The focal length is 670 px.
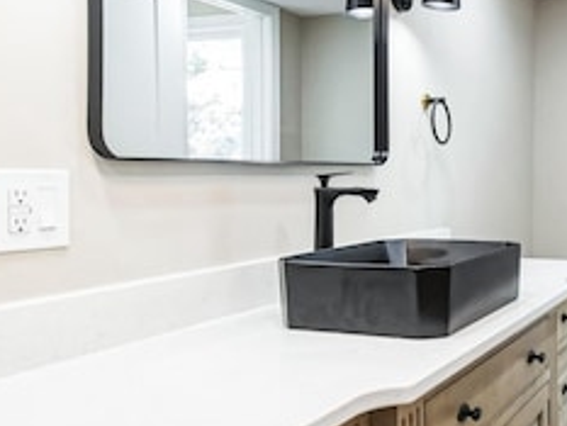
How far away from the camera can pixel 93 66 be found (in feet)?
4.36

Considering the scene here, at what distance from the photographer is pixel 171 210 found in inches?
58.7

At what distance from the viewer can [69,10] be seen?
1.31 metres

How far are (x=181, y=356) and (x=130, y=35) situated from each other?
0.61m

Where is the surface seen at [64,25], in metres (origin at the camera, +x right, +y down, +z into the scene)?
(-0.35, -0.32, 1.30)

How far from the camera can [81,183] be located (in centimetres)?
134

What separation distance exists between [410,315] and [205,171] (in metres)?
0.59

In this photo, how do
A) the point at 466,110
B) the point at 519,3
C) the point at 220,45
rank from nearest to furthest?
the point at 220,45
the point at 466,110
the point at 519,3

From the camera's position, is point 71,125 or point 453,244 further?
point 453,244

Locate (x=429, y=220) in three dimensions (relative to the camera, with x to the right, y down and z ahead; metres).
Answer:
(0.53, 0.03, 2.39)

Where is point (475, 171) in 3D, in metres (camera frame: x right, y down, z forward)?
(0.81, -0.18, 2.76)

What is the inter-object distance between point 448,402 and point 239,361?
0.35m

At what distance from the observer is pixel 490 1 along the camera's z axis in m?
2.87

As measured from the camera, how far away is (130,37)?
4.62ft

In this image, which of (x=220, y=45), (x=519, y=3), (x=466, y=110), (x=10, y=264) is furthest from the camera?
(x=519, y=3)

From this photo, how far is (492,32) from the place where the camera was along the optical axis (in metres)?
2.90

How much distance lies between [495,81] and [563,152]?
71 cm

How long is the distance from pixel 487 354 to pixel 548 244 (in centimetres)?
238

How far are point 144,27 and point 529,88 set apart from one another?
246 centimetres

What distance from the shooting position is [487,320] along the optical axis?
1.33 metres

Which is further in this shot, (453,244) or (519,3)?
(519,3)

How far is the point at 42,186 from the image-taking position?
127cm

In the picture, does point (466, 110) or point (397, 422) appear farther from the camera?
point (466, 110)
